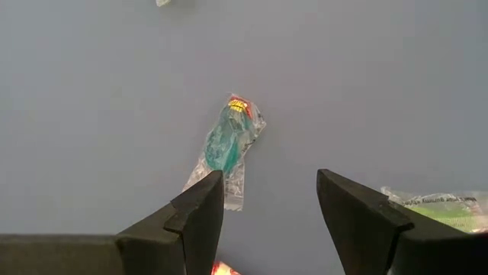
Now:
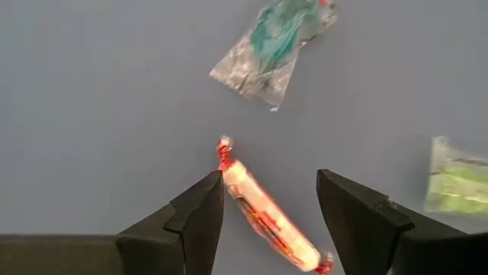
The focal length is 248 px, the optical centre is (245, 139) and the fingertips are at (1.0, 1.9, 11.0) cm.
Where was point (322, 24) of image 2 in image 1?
[256, 129]
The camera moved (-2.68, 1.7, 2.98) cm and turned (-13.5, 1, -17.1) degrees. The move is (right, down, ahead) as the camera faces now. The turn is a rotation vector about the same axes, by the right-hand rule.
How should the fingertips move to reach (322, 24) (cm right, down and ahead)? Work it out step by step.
In image 1: (256, 129)
Lens distortion: small
Corrected for the turn = (256, 129) rotated by (13.5, -1, 17.1) degrees = (263, 73)
Disparity in x = 263 - 322 = -59 px
Pixels from centre = 263 - 245 = 18 px
Depth = (focal length * move right - pixels from centre * move ahead) / disparity = (248 * (-2.68) - 18 * 2.98) / (-59) = (-664.64 - 53.64) / (-59) = -718.28 / (-59) = 12.2 cm
Right of the camera = (x - centre x) * depth / focal length = (322 - 245) * 12.2 / 248 = 3.8 cm
Down from the camera = (y - centre y) * depth / focal length = (24 - 139) * 12.2 / 248 = -5.7 cm
From the fingertips = (right, down, depth) - fingertips = (3.8, -5.7, 12.2) - (1.0, 1.9, 11.0) = (2.8, -7.6, 1.2) cm
Would closing now pinch that exact spot? no
